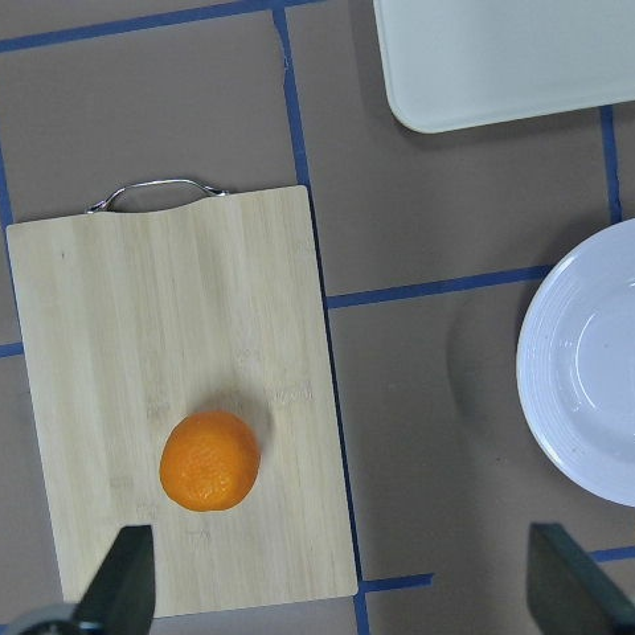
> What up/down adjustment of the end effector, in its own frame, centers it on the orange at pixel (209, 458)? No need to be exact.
Down: 7 centimeters
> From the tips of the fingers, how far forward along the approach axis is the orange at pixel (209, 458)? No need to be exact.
Around 25 centimeters
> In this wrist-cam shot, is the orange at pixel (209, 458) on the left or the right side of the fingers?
Left
